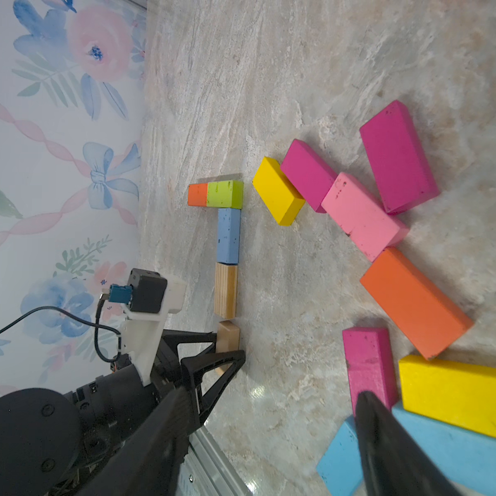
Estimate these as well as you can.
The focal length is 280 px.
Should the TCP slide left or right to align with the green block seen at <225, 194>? left
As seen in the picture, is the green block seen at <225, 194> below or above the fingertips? above
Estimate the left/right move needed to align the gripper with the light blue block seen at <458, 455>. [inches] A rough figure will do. 4 right
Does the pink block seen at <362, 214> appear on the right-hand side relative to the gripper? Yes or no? yes
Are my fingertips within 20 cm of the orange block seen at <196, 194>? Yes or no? no
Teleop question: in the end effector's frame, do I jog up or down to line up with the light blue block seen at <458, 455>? down
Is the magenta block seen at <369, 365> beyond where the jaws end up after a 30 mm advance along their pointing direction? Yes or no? yes
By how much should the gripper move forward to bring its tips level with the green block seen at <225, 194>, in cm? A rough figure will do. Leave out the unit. 26
